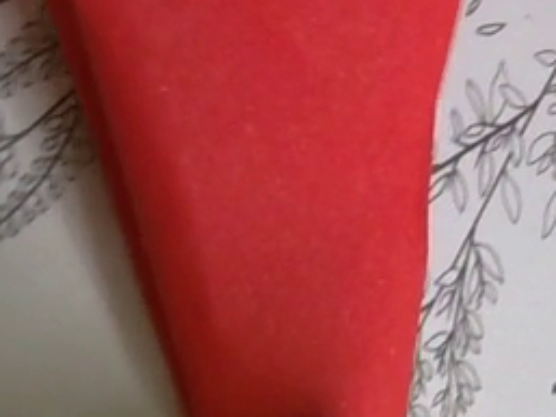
Pixel x=518, y=63 closer than pixel x=89, y=74?
[1] Yes
[2] No
[2]
Pixel x=141, y=389 closer than pixel x=442, y=122?
[1] Yes
[2] No
[1]
How much is the distance from pixel x=141, y=389 to pixel x=336, y=55?
[1] 0.7 inches
[2] 1.5 inches
[2]
depth of pixel x=336, y=55
[1] 2.4 inches
[2] 1.7 inches
[3] 3.4 inches
[3]
From the camera's point of view, is pixel x=420, y=22 more than 1.5 inches away?
[1] No
[2] Yes
[2]
